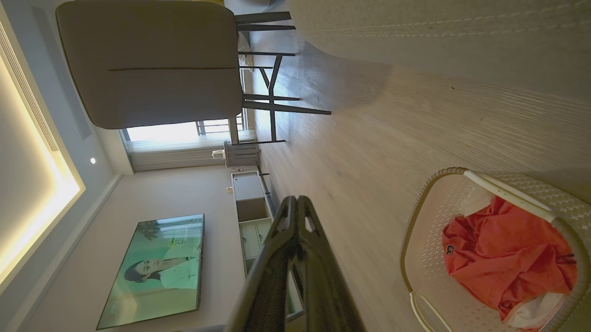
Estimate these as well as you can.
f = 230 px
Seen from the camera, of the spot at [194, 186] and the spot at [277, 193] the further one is the spot at [194, 186].
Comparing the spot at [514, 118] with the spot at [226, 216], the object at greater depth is the spot at [226, 216].
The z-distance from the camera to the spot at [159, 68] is 0.77 m.
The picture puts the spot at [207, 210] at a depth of 3.01 m.
